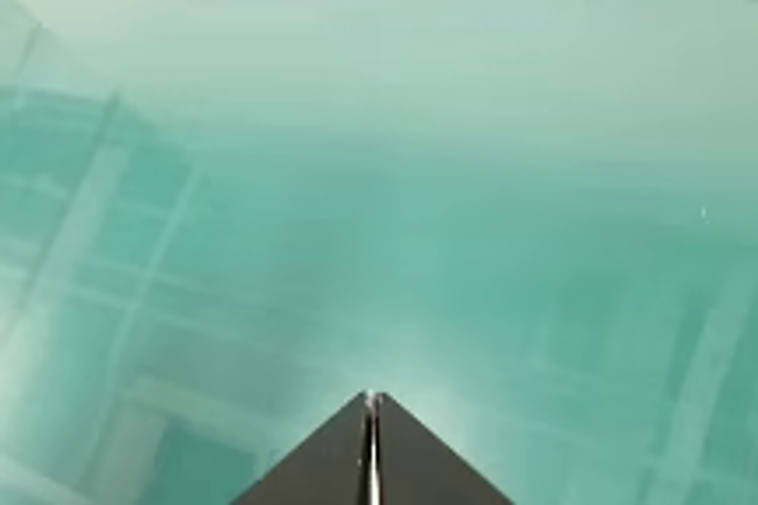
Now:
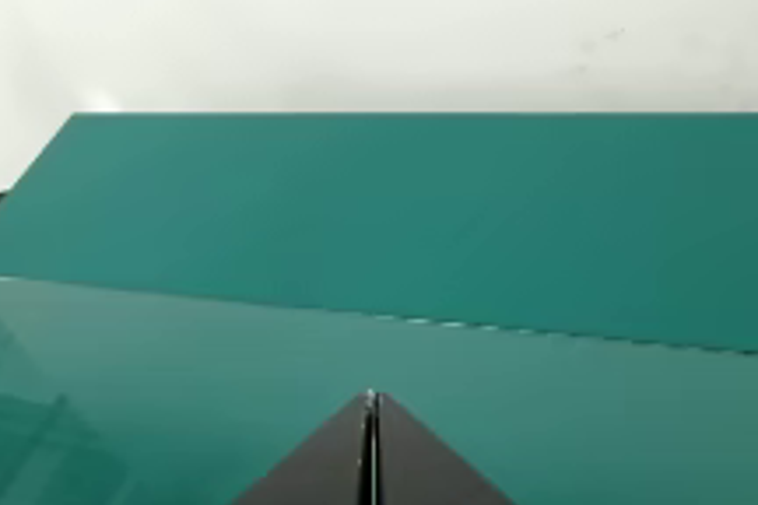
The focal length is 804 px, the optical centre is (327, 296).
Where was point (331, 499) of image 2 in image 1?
on the gripper
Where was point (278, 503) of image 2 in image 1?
on the gripper
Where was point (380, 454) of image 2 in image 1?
on the gripper
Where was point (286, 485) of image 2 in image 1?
on the gripper
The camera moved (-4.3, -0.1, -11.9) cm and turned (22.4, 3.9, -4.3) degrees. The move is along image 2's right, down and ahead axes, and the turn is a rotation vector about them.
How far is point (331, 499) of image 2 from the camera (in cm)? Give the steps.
In image 1: it moves with the camera, so can't triangulate
Depth by eye ≈ 11.6 cm
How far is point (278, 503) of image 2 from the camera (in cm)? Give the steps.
In image 1: it moves with the camera, so can't triangulate
Depth by eye ≈ 11.5 cm
